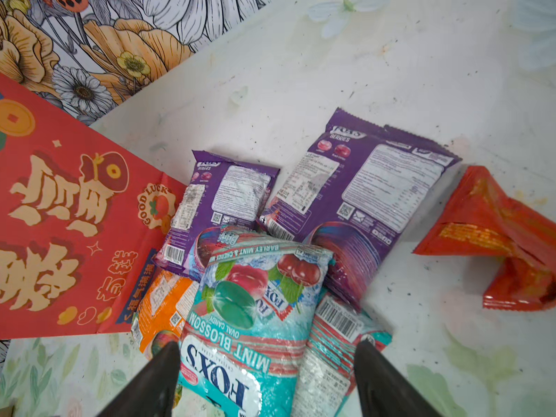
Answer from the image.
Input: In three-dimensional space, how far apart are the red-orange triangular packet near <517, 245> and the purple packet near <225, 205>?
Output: approx. 9.7in
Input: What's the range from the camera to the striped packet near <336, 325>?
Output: approx. 7.5in
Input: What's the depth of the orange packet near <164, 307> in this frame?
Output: approx. 10.3in
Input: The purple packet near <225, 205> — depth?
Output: approx. 11.0in
